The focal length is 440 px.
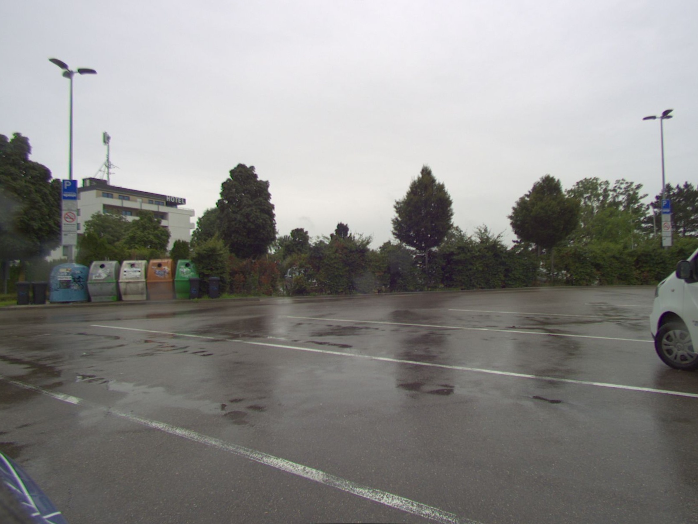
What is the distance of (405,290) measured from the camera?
22284 millimetres

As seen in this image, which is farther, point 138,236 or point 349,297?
point 138,236

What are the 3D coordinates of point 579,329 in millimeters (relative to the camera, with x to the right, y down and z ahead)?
(4923, 1394, 9174)

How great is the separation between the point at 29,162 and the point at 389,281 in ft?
61.2

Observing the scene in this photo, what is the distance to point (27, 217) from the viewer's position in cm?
1973

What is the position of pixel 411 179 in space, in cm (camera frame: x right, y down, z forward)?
(341, -437, 2357)

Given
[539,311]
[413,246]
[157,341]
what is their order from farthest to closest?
[413,246]
[157,341]
[539,311]

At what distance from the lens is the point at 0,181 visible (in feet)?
63.3

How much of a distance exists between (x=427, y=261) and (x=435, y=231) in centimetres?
168

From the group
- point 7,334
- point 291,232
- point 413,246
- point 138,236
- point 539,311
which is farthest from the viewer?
point 291,232

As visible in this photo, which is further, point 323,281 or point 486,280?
point 486,280

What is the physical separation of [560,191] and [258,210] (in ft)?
56.1

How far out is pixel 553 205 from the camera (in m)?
23.4

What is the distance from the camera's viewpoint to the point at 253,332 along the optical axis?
78.3ft

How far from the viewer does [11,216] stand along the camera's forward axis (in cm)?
1989

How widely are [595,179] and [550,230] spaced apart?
41.3 metres

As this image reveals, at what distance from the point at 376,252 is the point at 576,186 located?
158ft

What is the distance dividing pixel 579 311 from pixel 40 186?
23620 millimetres

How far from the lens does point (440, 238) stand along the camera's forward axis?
2287cm

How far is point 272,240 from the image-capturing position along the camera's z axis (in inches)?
969

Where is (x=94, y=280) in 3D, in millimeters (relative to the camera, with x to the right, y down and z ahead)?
(-10426, 735, 18193)

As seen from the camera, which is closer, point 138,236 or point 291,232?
point 138,236

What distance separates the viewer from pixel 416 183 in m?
23.4
